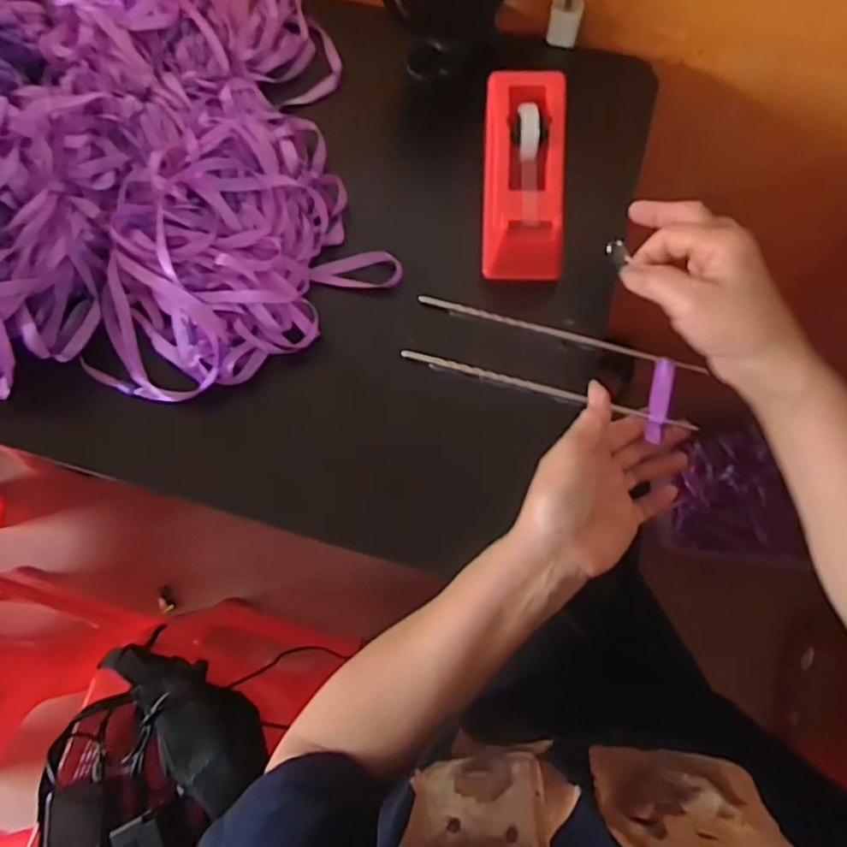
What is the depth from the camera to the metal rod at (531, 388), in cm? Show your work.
Opposite edges: (400, 354), (698, 429)
True span across the line of sight: about 23.2 cm
Span in the image = sqrt((698 - 400)^2 + (429 - 354)^2) = 307 px
Focal length: about 620 px
Depth = focal length * true span / span in the image = 620 * 23.2 / 307 = 46.9 cm
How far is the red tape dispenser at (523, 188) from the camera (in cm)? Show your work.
Opposite edges: (526, 70), (521, 281)
True span across the line of sight: about 16.2 cm
Span in the image = sqrt((526 - 521)^2 + (281 - 70)^2) = 211 px
Depth = focal length * true span / span in the image = 620 * 16.2 / 211 = 47.6 cm
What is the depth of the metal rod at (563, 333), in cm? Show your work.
Opposite edges: (416, 298), (709, 371)
True span across the line of sight: about 22.9 cm
Span in the image = sqrt((709 - 416)^2 + (371 - 298)^2) = 302 px
Depth = focal length * true span / span in the image = 620 * 22.9 / 302 = 47.0 cm
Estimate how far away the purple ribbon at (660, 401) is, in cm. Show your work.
Opposite edges: (667, 359), (652, 443)
True span across the line of sight: about 6.4 cm
Span in the image = sqrt((667 - 652)^2 + (443 - 359)^2) = 85 px
Depth = focal length * true span / span in the image = 620 * 6.4 / 85 = 46.7 cm
